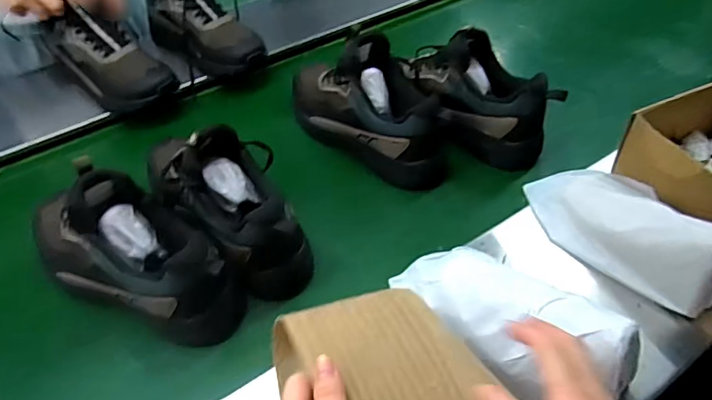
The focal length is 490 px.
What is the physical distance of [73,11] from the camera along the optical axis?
0.776 m

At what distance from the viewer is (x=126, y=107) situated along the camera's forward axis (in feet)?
2.670

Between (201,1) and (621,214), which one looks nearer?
(621,214)

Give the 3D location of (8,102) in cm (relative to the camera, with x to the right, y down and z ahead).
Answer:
(-67.8, -18.9, 93.9)

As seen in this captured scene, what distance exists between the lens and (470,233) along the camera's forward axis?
2.079 ft

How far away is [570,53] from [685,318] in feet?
2.197

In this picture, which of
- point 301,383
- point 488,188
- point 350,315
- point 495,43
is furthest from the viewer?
point 495,43

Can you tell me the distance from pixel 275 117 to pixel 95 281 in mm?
390

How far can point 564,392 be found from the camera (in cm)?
29.1

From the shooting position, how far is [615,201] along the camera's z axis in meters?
0.560

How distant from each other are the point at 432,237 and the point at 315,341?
0.306 meters

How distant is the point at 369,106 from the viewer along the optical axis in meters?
0.671

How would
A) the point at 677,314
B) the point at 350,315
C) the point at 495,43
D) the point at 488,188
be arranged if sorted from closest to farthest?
the point at 350,315, the point at 677,314, the point at 488,188, the point at 495,43

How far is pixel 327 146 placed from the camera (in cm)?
77.4

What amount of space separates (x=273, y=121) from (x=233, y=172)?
0.241m

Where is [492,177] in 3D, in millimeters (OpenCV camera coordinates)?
(192, -32, 692)

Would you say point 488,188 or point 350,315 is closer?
point 350,315

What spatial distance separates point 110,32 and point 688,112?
875 millimetres

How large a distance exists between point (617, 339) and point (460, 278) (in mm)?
154

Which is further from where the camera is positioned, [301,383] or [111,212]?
[111,212]

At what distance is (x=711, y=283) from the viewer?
1.601ft

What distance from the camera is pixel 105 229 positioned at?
520 mm

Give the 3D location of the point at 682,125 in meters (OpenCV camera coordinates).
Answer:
(0.428, -0.098, 0.648)
